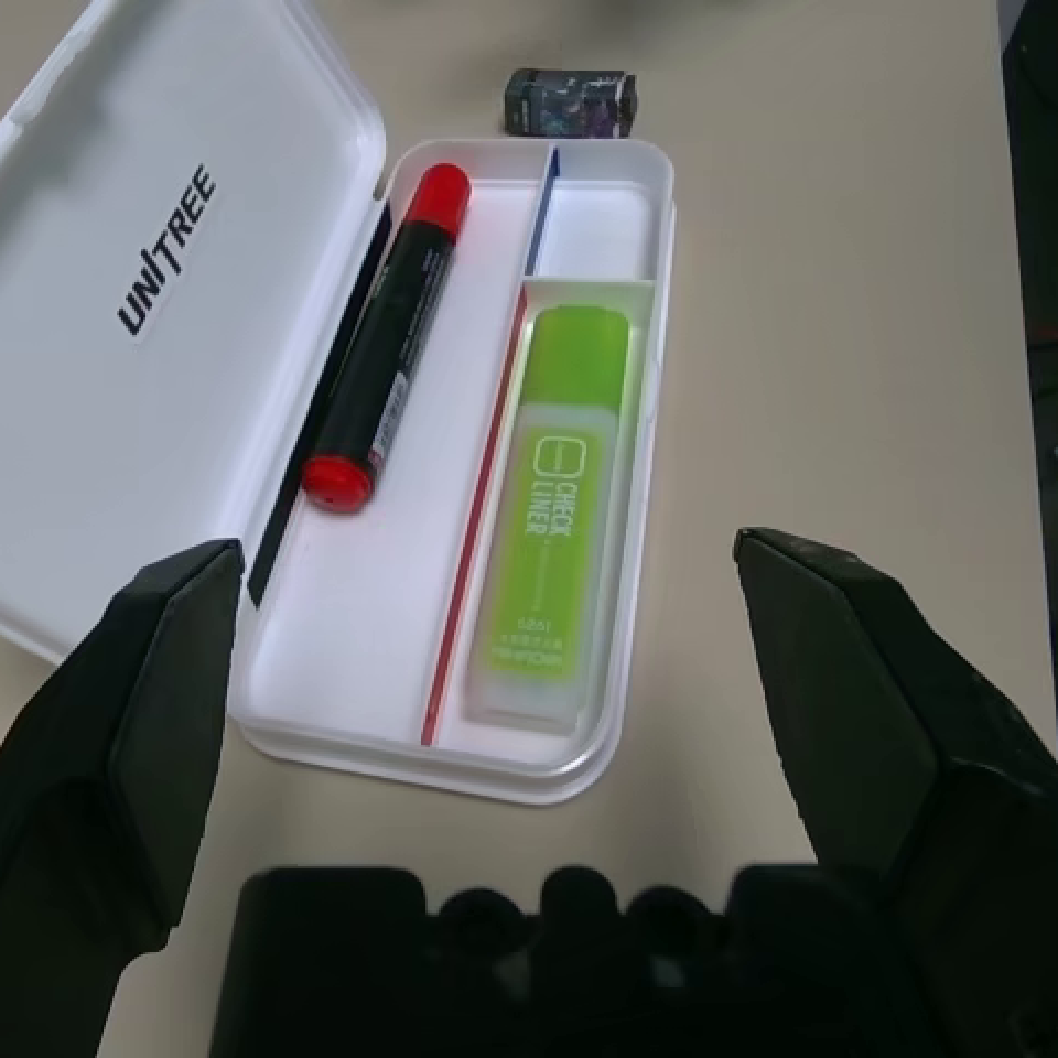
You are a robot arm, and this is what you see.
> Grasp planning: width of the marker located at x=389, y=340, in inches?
0.7 inches
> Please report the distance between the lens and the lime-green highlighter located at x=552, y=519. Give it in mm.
198 millimetres
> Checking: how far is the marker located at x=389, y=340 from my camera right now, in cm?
23.2 centimetres
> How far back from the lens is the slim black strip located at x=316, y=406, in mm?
227 millimetres
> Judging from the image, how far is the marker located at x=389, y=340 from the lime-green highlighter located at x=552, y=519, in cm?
7.1 centimetres
